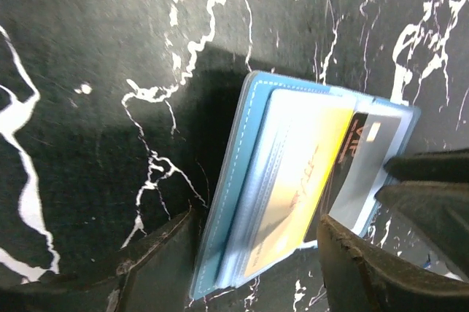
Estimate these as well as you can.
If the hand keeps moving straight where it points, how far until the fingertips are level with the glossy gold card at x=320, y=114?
0.026 m.

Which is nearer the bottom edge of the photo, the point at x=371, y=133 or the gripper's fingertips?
The gripper's fingertips.

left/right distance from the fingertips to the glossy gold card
0.029 m to the right.

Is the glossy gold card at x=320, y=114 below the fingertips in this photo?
No.

